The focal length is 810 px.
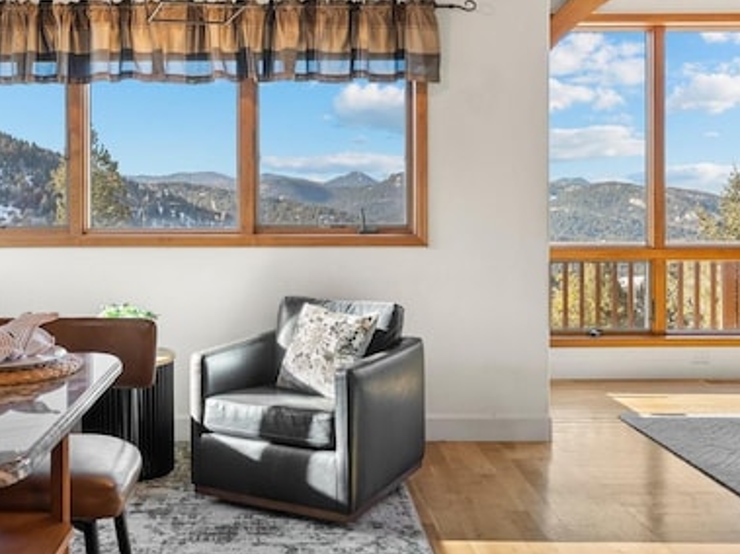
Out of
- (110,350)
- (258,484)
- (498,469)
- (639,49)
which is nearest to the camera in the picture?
(110,350)

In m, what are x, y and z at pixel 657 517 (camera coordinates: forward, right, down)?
(3.57, 1.17, 0.99)

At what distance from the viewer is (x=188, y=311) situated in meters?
4.47

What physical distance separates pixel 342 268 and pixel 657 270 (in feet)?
9.70

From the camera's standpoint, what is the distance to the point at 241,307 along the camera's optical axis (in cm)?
451

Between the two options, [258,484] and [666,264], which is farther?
[666,264]

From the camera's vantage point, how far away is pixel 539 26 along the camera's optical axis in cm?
452

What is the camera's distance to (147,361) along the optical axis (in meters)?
2.06

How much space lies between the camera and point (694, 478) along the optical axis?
4082mm

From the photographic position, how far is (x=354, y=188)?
4.67m

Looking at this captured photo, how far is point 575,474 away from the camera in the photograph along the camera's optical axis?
409cm

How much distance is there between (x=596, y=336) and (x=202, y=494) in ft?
12.1

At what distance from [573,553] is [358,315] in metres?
1.40

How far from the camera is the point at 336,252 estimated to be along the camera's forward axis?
455 cm

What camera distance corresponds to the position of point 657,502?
12.3 feet

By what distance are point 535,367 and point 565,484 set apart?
85cm

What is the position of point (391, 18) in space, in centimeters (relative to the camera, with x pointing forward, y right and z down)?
(434, 11, -140)

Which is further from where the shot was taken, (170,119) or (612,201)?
(612,201)

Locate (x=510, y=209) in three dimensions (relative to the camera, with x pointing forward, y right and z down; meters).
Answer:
(4.60, 0.77, -0.38)

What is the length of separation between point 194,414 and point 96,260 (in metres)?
1.30

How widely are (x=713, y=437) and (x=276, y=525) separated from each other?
267cm

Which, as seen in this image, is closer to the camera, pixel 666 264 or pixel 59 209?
pixel 59 209

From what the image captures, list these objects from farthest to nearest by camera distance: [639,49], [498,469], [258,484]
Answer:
[639,49] → [498,469] → [258,484]
